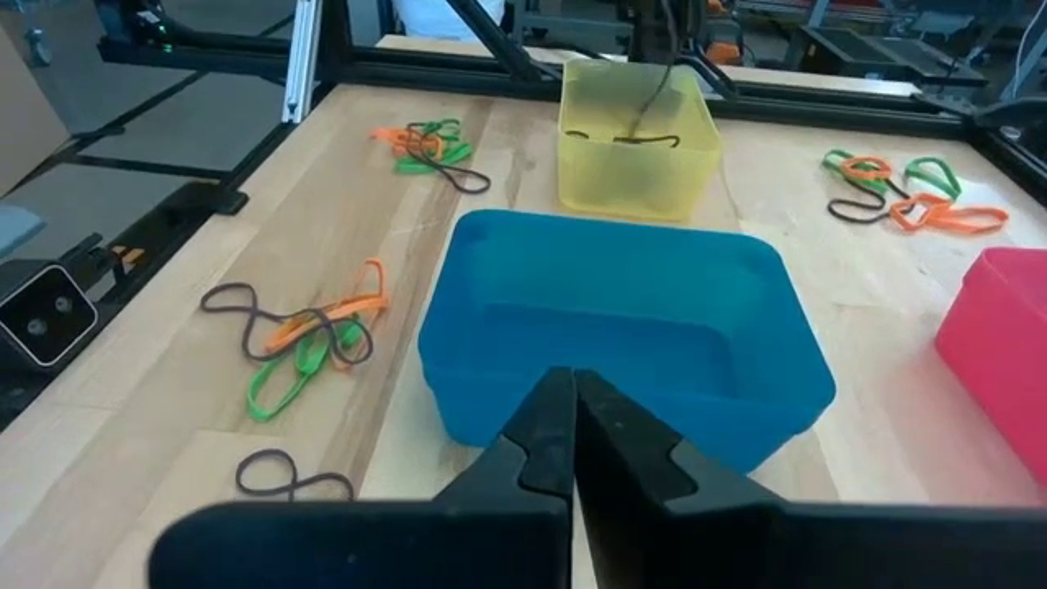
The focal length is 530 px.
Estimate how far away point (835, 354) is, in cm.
34.0
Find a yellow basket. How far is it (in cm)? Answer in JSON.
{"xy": [624, 179], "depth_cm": 41.7}
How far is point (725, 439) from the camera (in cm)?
24.6
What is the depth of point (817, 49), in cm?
207.1
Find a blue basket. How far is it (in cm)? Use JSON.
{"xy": [660, 305], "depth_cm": 34.3}
